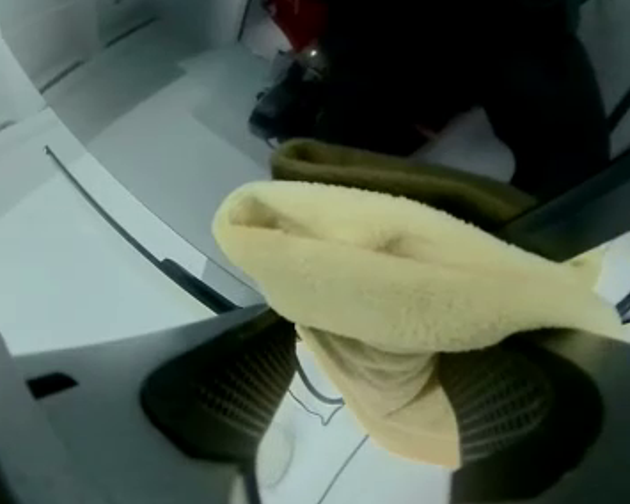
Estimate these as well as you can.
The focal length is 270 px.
[request] I'd like to know which is nearer the camera: point (148, 128) or point (126, 291).
[reply] Point (126, 291)
[request] I'd like to know which is nearer the camera: point (251, 171) or point (139, 268).
[reply] Point (139, 268)
[request] What's the length of the vector from point (126, 291) to point (213, 126)? Give it in feet.
[reply] Approx. 5.8 ft
[request] What's the distance from my viewpoint to point (213, 126)? Give it in feet.
[reply] Approx. 8.4 ft
[request] Estimate the distance that separates point (148, 128) and point (251, 171). Give it in feet.
[reply] Approx. 3.7 ft
